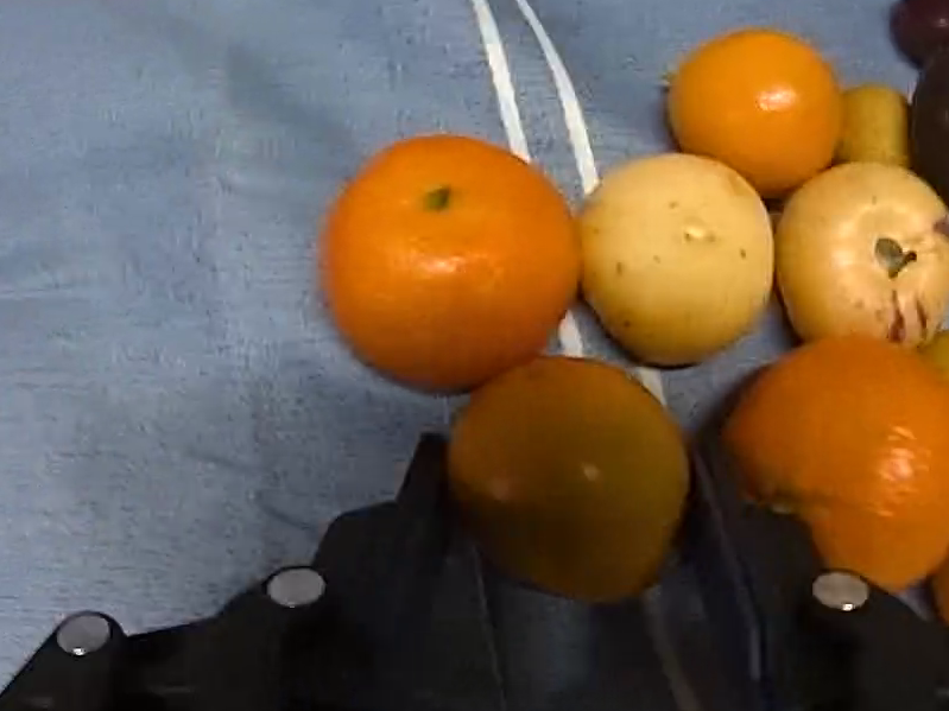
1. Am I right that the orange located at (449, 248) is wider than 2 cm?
yes
